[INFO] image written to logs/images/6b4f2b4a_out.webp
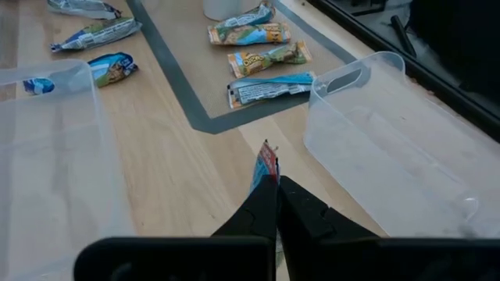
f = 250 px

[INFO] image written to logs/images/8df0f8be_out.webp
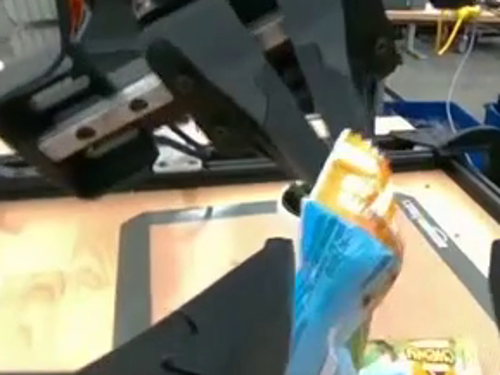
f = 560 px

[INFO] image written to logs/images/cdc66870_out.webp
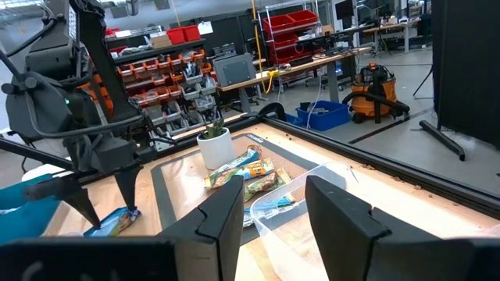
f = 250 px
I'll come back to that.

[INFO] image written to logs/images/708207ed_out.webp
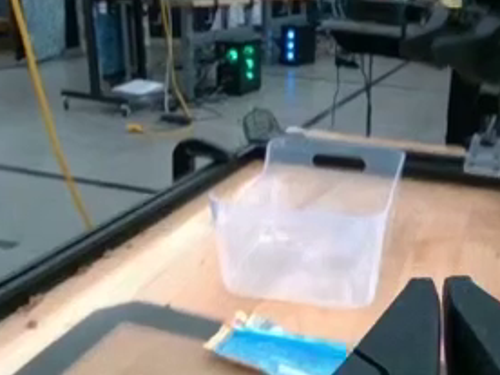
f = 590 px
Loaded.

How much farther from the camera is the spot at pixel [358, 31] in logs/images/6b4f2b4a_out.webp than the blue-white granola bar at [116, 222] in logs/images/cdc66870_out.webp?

2.5 inches.

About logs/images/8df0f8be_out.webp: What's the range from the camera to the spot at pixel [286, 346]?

Around 3.8 inches.

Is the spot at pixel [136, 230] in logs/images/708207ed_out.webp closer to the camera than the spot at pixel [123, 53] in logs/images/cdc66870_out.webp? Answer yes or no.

Yes.

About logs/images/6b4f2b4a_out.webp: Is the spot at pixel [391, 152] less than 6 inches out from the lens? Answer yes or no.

No.

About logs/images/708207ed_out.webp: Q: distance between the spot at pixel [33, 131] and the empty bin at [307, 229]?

Around 153.8 inches.

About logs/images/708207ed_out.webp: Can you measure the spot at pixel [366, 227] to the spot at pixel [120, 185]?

Around 111.4 inches.

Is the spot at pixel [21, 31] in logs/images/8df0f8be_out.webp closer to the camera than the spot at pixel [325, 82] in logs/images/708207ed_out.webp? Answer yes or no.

Yes.

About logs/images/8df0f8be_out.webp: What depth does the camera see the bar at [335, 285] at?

Around 4.8 inches.

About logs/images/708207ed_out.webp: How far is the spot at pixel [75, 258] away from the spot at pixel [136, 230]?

Around 3.2 inches.

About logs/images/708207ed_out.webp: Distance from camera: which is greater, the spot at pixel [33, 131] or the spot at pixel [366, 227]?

The spot at pixel [33, 131].

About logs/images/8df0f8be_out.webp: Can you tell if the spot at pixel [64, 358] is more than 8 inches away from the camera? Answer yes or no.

Yes.

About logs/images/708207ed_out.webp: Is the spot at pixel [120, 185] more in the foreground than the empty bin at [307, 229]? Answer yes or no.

No.

